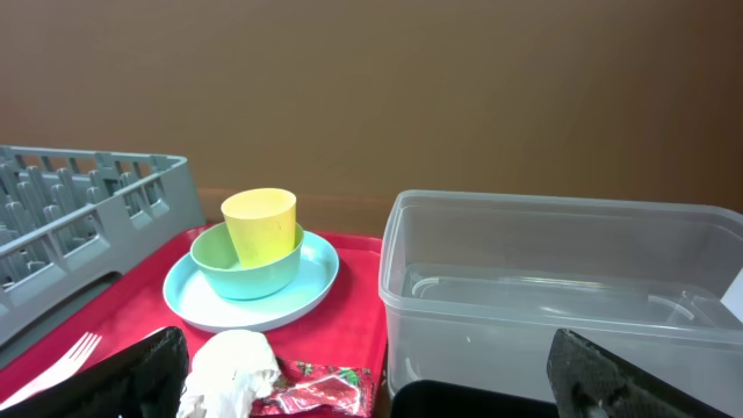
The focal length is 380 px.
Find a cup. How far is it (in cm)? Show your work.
Location: (259, 210)
Edges: (230, 235), (295, 214)
Apparent size = √((295 - 230)² + (235 - 214)²) = 68 px
Real size ≈ 6.8 cm
Depth = focal length × real size / apparent size = 380 × 6.8 / 68 = 38.0 cm
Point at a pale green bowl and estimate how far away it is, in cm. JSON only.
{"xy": [236, 282], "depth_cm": 36.1}
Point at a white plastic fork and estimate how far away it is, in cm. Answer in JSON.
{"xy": [67, 365], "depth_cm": 31.0}
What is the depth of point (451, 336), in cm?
24.8
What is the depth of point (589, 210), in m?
0.361
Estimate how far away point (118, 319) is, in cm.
36.6
